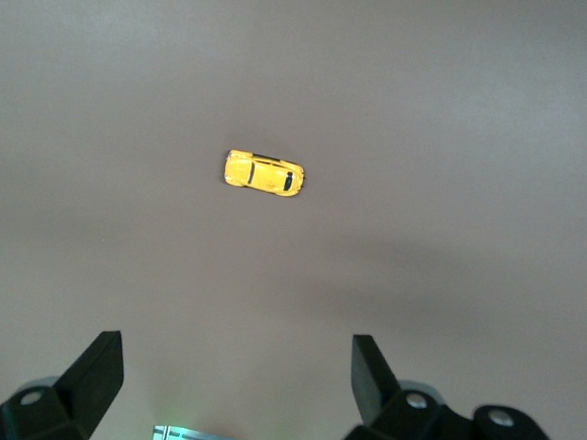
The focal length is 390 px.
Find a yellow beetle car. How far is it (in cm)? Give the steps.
Position in the image: (264, 172)
Edges: (224, 165), (303, 182)
Span in pixels = sqrt((303 - 224)**2 + (182 - 165)**2) = 81 px
True span ~ 10.8 cm
Distance = focal length * true span / span in pixels = 390 * 10.8 / 81 = 52.0 cm
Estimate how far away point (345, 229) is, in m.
0.553
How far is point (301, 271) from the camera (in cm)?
56.9
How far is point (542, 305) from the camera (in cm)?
56.8
